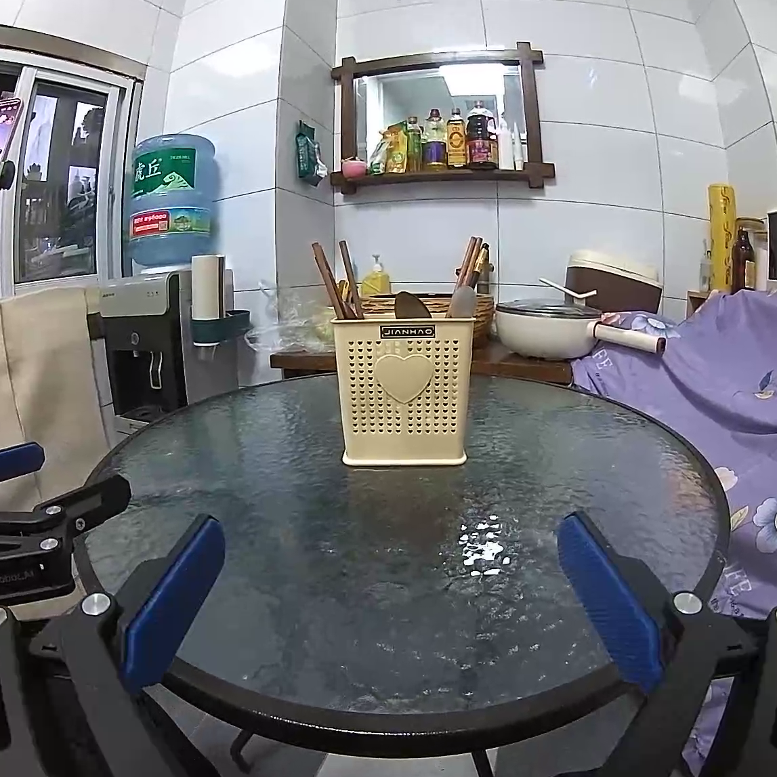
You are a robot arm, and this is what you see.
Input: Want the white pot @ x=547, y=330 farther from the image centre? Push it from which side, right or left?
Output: left
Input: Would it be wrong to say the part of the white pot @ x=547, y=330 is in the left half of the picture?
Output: yes
